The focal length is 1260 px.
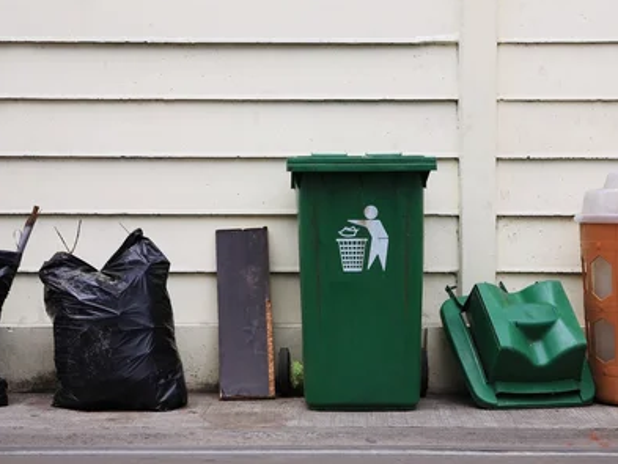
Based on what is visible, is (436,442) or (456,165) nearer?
(436,442)

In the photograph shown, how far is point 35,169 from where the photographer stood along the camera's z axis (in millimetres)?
7554

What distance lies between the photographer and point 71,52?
24.7 feet

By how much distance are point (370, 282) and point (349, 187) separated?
532 mm

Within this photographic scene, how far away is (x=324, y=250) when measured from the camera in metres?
6.97

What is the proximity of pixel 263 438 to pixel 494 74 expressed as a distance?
2661 millimetres

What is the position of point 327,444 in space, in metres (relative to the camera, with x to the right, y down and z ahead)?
(0.09, 1.04, 6.18)

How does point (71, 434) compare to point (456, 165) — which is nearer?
point (71, 434)

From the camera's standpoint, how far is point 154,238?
7.58m

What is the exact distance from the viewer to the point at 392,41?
7559 mm

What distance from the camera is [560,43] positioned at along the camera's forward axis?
7564mm

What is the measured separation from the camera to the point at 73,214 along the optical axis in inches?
298

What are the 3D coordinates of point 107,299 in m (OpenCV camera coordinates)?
(-1.10, 0.37, 6.91)

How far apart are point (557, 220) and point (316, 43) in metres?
1.79

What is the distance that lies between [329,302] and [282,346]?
28.7 inches

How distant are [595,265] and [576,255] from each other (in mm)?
494

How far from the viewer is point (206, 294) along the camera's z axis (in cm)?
759

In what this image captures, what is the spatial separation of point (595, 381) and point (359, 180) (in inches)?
69.5

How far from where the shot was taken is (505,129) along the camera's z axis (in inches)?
298

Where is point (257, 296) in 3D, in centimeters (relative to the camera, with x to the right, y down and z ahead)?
(-31, 38, 744)
